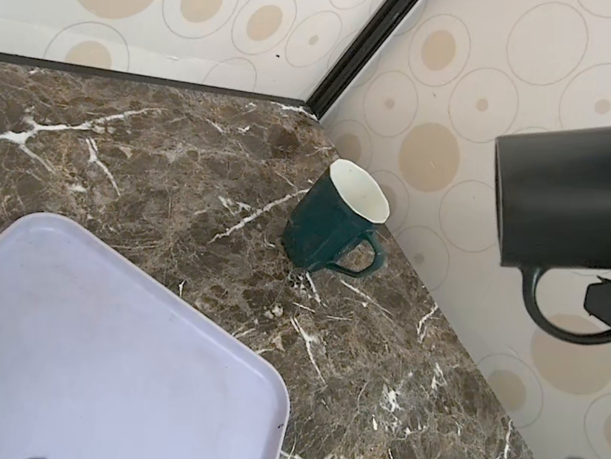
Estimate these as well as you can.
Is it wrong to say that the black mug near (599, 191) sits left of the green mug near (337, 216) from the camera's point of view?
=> yes
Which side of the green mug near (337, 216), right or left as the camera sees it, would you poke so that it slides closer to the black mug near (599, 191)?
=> left
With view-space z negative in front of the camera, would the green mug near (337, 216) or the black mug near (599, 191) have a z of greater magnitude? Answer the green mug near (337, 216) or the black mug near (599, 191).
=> the green mug
